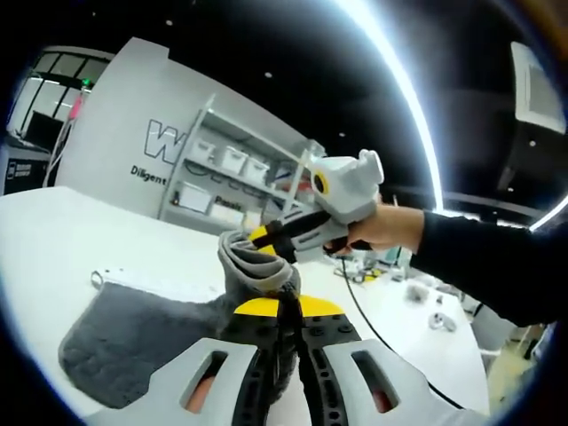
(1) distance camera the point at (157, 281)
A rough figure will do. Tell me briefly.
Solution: About 1 foot.
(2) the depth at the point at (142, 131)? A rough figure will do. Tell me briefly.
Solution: About 6 feet from the camera.
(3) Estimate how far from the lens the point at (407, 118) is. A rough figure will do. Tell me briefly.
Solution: Depth: 7 feet.
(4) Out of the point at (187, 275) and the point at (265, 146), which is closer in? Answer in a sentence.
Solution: That's the point at (187, 275).
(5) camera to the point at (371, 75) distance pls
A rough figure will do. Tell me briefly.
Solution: Approximately 6 feet.
